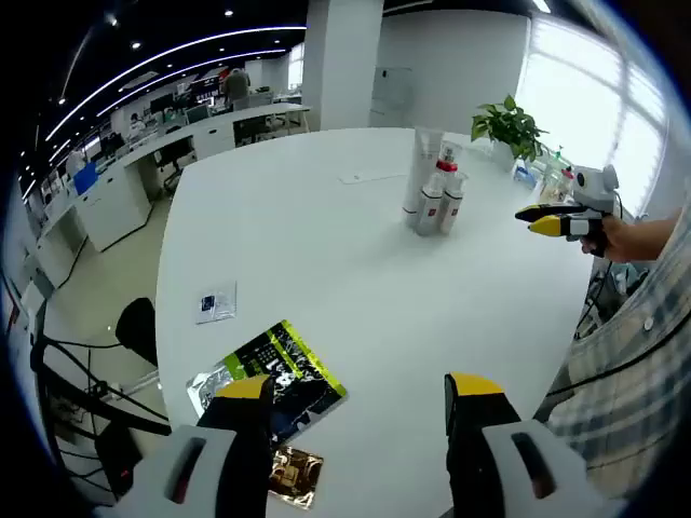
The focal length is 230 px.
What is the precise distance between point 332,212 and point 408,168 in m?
0.342

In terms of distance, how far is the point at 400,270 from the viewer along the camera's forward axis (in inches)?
13.07

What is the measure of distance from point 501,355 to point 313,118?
2.906m

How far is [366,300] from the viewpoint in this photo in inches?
11.52

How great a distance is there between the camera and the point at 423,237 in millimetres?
390

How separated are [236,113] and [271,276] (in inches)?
110.30

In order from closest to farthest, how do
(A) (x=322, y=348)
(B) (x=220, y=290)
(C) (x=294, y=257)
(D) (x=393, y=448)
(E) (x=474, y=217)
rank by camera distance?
(D) (x=393, y=448) → (A) (x=322, y=348) → (B) (x=220, y=290) → (C) (x=294, y=257) → (E) (x=474, y=217)

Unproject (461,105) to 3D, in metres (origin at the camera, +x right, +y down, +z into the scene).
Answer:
(1.231, -1.960, 1.909)

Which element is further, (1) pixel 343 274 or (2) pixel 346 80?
(2) pixel 346 80

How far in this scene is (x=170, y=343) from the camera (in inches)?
8.60

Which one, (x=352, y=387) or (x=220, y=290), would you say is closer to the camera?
(x=352, y=387)

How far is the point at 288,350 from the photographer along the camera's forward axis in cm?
23.7

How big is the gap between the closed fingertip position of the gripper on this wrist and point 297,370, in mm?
126

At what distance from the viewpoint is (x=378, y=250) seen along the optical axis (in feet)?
1.179

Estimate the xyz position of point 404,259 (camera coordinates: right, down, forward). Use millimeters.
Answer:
(75, -21, 349)

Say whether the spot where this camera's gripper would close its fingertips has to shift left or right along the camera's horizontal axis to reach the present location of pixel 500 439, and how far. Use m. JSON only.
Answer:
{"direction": "right", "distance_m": 0.049}

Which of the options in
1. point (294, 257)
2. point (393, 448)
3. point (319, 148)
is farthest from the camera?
point (319, 148)

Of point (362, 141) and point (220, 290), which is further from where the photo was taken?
point (362, 141)

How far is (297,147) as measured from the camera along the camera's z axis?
725mm

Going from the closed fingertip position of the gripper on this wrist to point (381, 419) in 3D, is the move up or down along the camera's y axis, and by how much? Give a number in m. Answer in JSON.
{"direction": "down", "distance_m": 0.095}

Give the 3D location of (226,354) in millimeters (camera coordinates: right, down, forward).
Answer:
(-153, 96, 225)

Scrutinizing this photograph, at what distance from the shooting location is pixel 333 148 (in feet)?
2.356

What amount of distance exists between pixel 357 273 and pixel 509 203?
55.6cm

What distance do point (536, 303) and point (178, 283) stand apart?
59.7cm

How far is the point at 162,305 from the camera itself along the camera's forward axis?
0.834ft

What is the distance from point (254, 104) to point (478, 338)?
3.642 meters

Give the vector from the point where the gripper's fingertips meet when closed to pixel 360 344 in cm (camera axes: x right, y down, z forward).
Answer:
(0.7, 3.1, 12.6)
